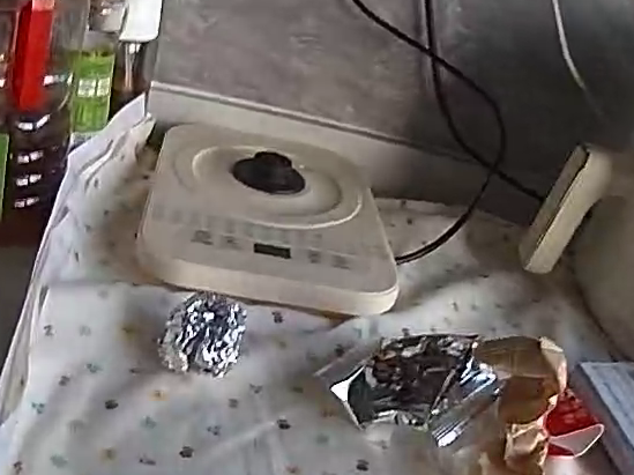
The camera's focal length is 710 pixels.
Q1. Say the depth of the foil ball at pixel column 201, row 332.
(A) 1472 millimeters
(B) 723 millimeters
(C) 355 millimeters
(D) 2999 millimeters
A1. C

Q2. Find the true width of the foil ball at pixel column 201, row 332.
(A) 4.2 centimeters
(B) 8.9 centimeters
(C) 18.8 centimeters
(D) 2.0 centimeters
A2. A

